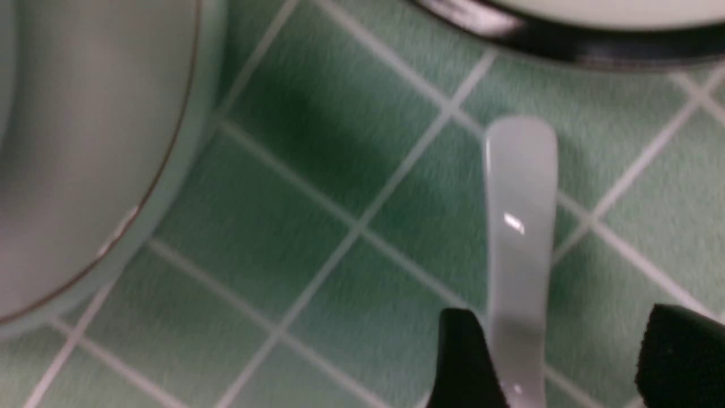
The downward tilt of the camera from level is 76°.
